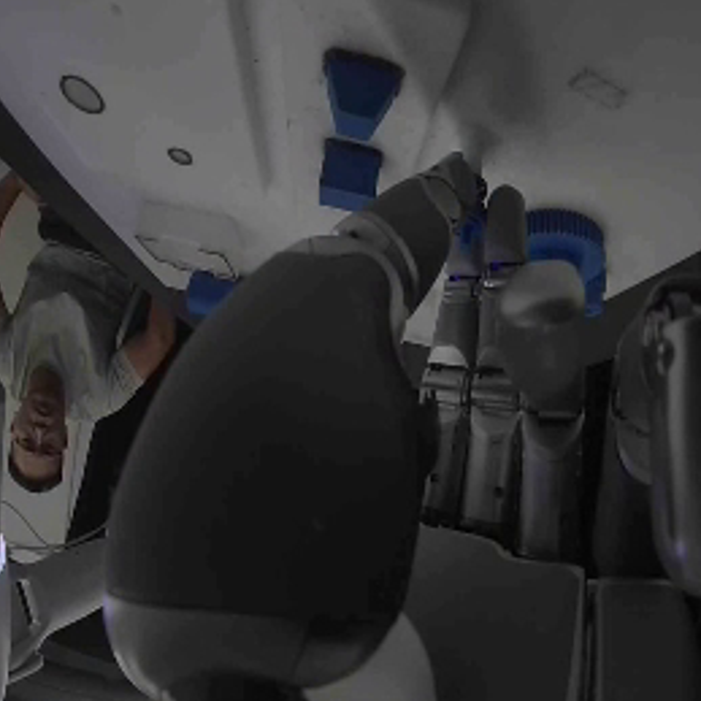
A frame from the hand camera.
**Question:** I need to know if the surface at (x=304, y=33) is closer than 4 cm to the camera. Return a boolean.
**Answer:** False

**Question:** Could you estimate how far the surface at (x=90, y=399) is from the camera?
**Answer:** ~99.2 cm.

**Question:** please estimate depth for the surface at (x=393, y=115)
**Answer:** ~10.9 cm.

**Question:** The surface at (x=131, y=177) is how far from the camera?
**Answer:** ~17.9 cm.

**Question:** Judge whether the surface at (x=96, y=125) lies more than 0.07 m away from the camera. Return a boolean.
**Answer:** True

